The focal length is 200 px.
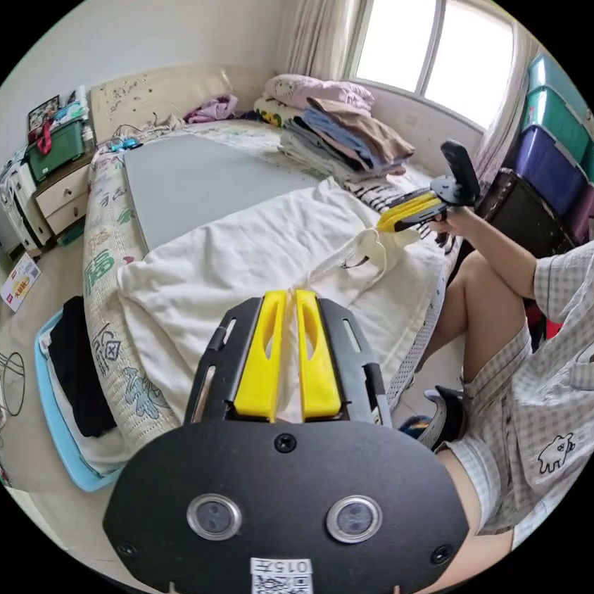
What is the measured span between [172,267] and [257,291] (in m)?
0.148

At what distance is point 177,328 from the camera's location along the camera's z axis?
9.10 inches

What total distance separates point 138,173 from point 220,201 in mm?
505

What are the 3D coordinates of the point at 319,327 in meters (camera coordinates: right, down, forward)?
(0.011, 0.015, 0.094)

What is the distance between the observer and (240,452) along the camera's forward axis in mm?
44

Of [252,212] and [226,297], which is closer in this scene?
[226,297]

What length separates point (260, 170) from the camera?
0.551 meters

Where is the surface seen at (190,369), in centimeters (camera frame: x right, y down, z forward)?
(-12.6, 8.7, 20.7)

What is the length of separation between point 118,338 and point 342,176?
0.750m

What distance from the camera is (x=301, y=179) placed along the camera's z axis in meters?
0.559

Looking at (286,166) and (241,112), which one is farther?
(241,112)

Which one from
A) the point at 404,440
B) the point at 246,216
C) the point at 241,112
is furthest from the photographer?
the point at 241,112

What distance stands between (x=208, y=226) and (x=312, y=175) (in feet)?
1.543

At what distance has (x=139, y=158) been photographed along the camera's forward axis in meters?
0.632

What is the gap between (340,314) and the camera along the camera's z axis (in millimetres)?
101

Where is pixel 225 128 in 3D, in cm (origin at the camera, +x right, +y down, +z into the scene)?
(-51.6, -122.7, 106.1)

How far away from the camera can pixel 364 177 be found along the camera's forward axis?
636 mm

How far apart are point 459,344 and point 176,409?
1573 millimetres

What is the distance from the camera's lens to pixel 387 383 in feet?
0.783

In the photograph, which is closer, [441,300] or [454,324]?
[441,300]

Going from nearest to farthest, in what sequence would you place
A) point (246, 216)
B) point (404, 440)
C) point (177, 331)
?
point (404, 440) → point (177, 331) → point (246, 216)

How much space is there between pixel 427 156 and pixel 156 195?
6.400ft

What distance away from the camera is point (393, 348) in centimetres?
26.6
